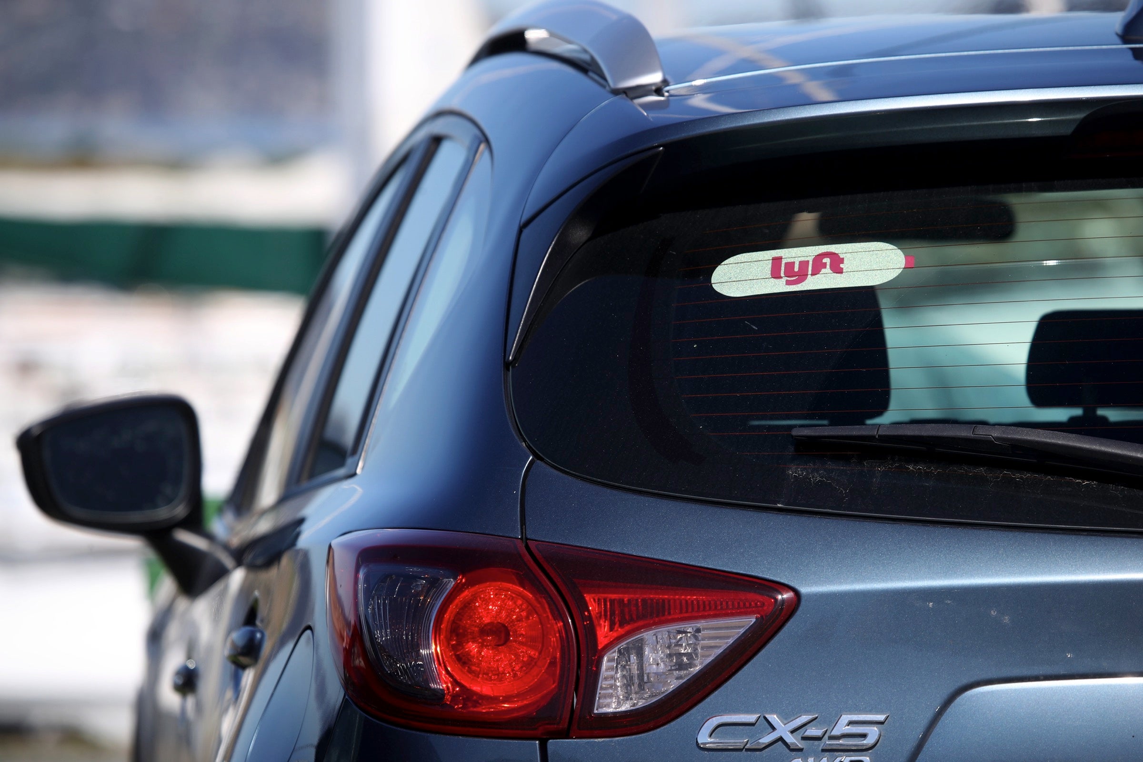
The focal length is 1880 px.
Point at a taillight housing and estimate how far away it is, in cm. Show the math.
Location: (534, 632)
Edge pixels: (332, 625), (764, 642)
Apparent size = sqrt((764 - 332)^2 + (642 - 625)^2) = 432 px
True size ≈ 38.5 cm
Distance = focal length * true size / apparent size = 1880 * 38.5 / 432 = 167.5 cm
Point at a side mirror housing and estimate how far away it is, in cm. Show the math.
Location: (128, 479)
Edge pixels: (46, 419), (231, 559)
Apparent size = sqrt((231 - 46)^2 + (559 - 419)^2) = 232 px
True size ≈ 31.9 cm
Distance = focal length * true size / apparent size = 1880 * 31.9 / 232 = 258.5 cm
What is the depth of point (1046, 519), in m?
1.683
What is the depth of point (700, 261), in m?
1.831
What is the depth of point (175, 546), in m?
2.627
